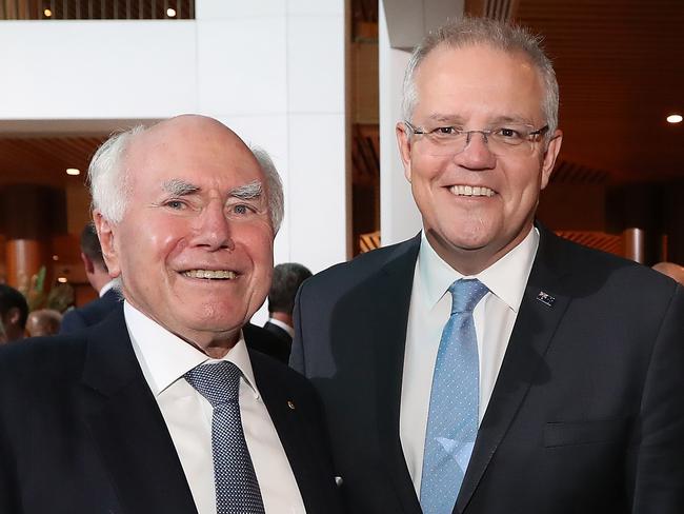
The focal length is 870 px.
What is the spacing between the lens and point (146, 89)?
8.48 meters

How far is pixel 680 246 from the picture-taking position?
48.3 feet

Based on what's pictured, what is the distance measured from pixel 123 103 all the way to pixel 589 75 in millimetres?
4422

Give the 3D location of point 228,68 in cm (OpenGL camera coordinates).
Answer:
(-106, 176, -817)

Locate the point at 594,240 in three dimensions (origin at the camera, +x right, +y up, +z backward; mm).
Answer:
(4571, 296, -15828)

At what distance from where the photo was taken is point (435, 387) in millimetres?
1836

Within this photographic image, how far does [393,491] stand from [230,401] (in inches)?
16.9

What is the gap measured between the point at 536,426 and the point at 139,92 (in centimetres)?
738

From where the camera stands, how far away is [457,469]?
1.76 metres

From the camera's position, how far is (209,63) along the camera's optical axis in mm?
8234

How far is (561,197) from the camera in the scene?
15617 millimetres

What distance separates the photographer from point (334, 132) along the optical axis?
8102 mm

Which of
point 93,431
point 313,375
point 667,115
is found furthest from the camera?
point 667,115

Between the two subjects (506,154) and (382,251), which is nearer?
(506,154)

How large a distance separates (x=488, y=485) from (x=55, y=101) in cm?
774

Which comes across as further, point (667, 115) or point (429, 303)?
point (667, 115)

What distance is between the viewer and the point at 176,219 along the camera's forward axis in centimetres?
156

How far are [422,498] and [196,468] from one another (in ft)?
1.65

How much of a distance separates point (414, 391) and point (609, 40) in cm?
581

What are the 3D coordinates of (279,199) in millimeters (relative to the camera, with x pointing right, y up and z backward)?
(-129, 118, -1796)

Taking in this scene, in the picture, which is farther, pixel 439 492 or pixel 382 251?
pixel 382 251

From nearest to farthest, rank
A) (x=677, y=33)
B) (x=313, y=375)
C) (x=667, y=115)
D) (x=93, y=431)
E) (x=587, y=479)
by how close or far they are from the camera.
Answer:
(x=93, y=431) < (x=587, y=479) < (x=313, y=375) < (x=677, y=33) < (x=667, y=115)

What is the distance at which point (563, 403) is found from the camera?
5.80 ft
